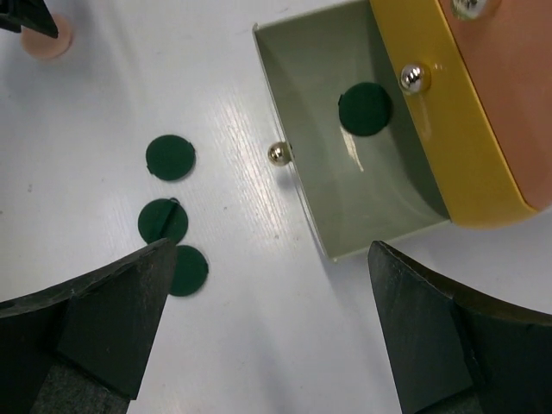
Input: What lateral offset do the fingertips have to make up to be aligned with the yellow drawer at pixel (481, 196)? No need to be exact. Tell me briefly.
Output: Estimate: 0.13 metres to the right.
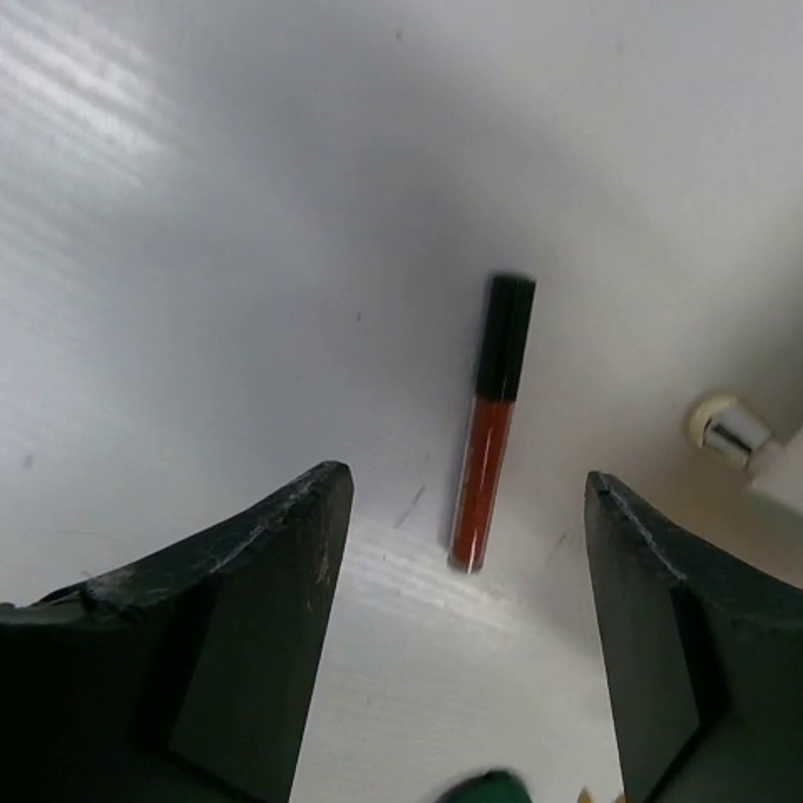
Input: What lateral offset do the fingertips have to make up to be aligned with the red lip-gloss tube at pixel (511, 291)? No need to be exact. Tell me briefly.
Output: Estimate: 0.01 metres to the right.
